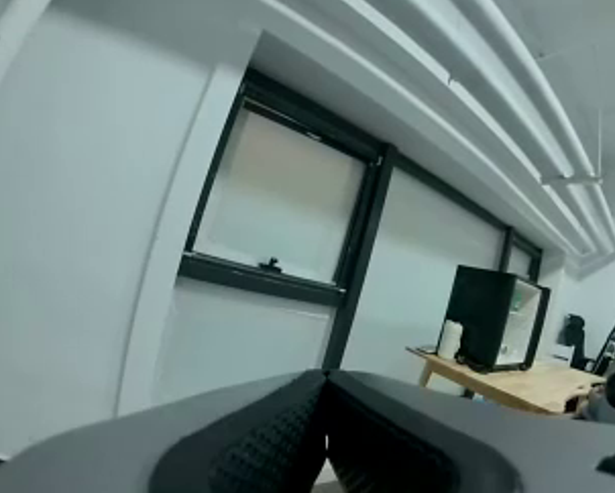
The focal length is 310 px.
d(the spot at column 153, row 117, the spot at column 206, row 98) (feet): 0.6
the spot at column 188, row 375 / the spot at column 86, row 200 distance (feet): 2.9
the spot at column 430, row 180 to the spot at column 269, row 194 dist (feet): 3.7
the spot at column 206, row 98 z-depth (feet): 3.0
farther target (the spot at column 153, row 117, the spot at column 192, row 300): spot at column 192, row 300
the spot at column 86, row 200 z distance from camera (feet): 2.6
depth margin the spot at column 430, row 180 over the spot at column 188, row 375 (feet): 2.0
